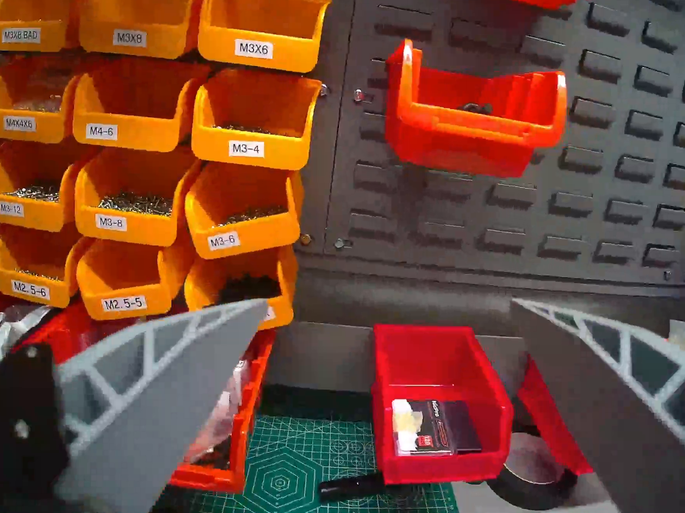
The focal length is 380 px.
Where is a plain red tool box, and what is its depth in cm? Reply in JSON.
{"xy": [429, 354], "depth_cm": 39.4}
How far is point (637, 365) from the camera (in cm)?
7.1
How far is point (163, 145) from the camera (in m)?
0.272
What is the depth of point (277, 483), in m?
0.351
